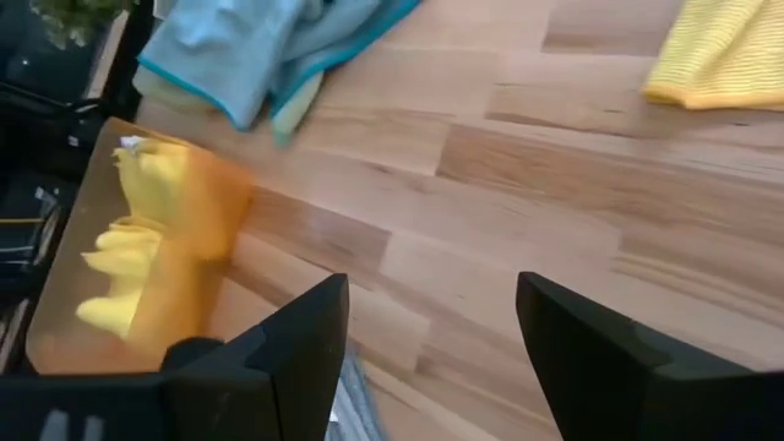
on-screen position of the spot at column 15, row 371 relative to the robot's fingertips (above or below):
below
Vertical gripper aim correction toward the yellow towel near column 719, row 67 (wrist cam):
up
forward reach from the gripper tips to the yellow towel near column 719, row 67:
0.11 metres
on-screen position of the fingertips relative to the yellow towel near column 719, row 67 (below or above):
below
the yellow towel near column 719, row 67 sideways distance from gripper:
right by 0.14 metres
